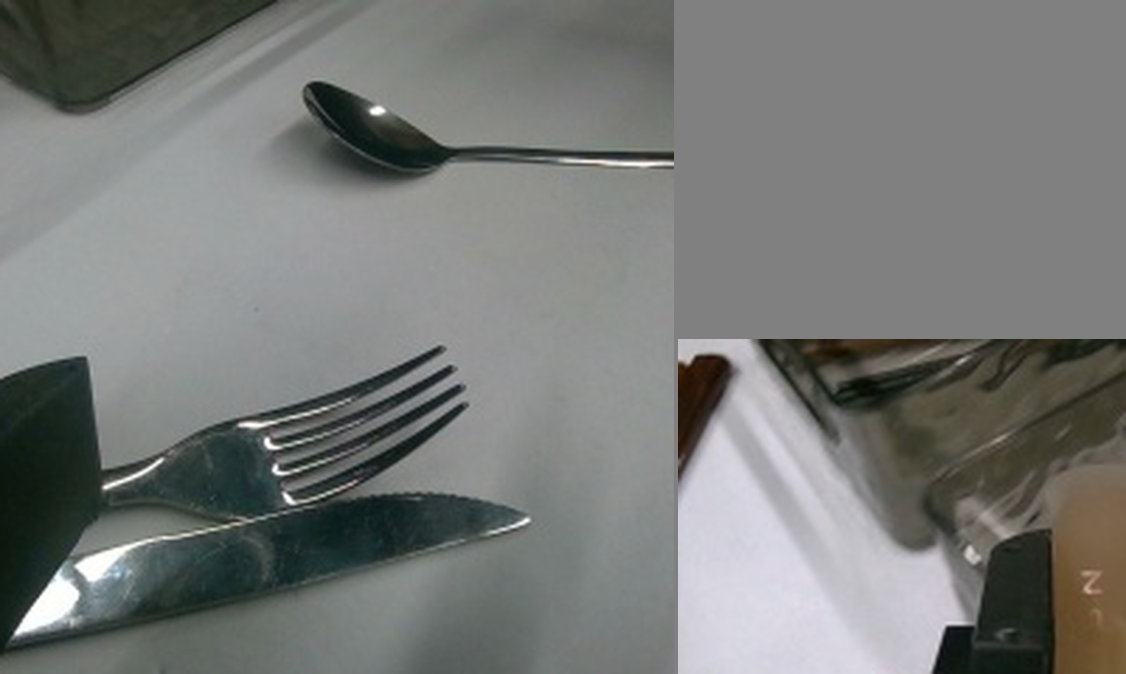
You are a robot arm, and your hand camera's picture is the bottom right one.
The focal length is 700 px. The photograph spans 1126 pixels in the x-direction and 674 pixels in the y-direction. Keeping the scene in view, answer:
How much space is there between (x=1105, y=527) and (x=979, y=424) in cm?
14.1

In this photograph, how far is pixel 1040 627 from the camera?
2.88 inches

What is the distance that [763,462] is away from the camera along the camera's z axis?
1.012ft

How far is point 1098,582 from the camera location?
0.273ft

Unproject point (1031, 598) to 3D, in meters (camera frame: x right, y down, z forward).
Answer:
(0.015, 0.011, 0.080)

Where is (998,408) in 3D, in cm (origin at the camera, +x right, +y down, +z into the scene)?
(3.2, -3.2, 22.8)

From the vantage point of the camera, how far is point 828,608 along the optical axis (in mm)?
258

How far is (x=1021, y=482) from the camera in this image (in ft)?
0.66

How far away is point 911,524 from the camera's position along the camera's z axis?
0.825 feet

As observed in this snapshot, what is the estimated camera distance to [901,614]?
0.25m

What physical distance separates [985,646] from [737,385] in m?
0.29

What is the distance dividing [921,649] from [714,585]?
85mm

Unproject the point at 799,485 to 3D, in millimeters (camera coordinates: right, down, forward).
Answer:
(-40, -8, 296)

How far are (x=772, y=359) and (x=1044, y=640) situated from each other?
0.25 metres

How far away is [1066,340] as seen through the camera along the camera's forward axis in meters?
0.22

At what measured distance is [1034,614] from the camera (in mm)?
76

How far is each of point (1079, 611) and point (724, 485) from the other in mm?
243
